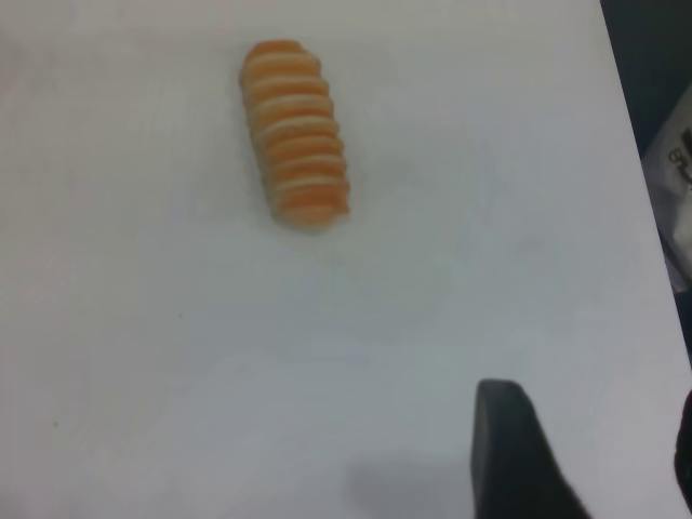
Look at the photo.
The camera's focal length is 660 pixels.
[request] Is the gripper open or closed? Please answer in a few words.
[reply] The gripper is open
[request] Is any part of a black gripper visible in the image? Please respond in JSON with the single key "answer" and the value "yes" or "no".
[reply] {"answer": "yes"}
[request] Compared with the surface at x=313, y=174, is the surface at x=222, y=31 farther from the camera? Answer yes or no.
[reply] Yes.
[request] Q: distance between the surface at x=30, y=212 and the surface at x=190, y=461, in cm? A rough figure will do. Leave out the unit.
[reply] 21
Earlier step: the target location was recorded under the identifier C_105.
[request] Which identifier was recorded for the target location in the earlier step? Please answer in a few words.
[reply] C_105
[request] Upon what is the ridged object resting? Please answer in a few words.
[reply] On a white surface
